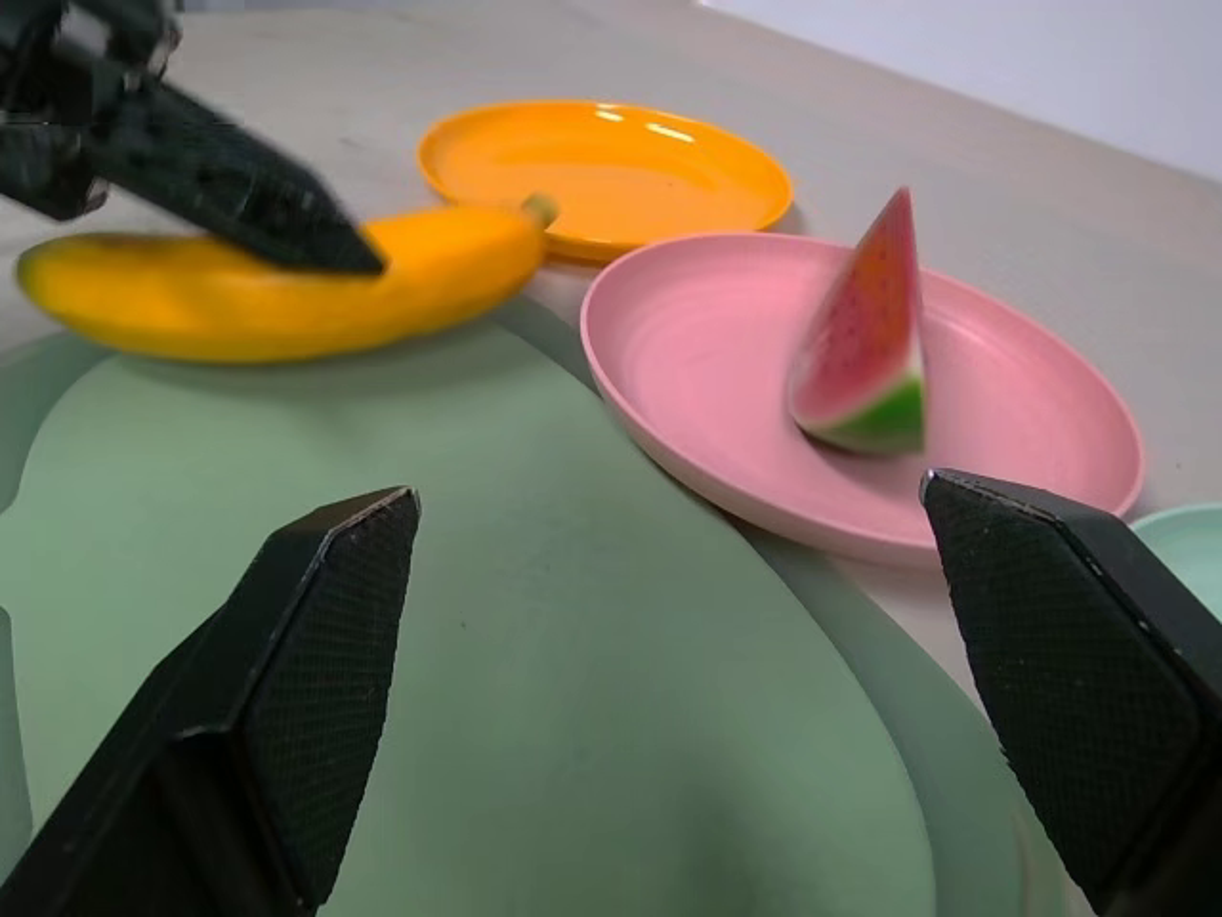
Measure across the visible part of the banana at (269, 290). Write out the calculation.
Physical size ≈ 15.5 cm
Opposite edges: (41, 309), (534, 269)
Size in the image = √((534 − 41)² + (309 − 269)²) = 495 px
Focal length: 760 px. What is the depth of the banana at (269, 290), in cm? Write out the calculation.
Depth = focal length × physical size ÷ size in the image = 760 × 15.5 ÷ 495 = 23.8 cm
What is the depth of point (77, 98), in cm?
19.6
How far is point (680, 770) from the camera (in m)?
0.163
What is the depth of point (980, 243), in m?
0.407
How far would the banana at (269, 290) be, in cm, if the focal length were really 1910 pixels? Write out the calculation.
Depth = focal length × physical size ÷ size in the image = 1910 × 15.5 ÷ 495 = 59.8 cm
